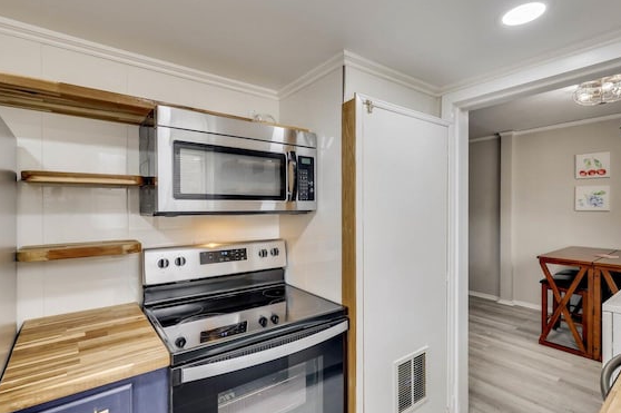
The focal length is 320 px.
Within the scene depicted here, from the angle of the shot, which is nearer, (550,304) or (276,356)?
(276,356)

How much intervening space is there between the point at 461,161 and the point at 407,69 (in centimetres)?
68

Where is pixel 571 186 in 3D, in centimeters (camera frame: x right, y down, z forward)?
(327, -25, 397)

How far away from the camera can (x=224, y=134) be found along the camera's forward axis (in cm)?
152

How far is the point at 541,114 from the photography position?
11.5 ft

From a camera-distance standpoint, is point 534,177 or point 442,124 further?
point 534,177

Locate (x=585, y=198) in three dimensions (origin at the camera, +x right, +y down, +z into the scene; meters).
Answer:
(3.36, -0.09, 3.85)

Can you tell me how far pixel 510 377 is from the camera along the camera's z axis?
262cm

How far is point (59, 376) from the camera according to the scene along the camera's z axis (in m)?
0.99

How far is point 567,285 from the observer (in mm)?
3291

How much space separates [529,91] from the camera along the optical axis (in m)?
1.78

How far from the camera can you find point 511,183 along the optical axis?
447 cm

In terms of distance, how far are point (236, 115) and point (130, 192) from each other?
752mm

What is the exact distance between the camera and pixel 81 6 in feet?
4.17

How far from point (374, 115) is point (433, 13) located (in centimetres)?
46

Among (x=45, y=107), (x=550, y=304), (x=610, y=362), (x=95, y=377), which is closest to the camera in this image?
(x=95, y=377)

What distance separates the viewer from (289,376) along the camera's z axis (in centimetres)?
142

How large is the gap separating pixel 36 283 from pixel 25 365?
52cm

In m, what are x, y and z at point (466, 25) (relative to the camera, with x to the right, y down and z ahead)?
(0.67, -0.78, 1.38)

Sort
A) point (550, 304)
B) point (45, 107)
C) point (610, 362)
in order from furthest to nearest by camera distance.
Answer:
point (550, 304)
point (45, 107)
point (610, 362)

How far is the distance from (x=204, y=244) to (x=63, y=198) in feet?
2.22

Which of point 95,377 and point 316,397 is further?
point 316,397

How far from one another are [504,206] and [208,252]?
14.1 feet
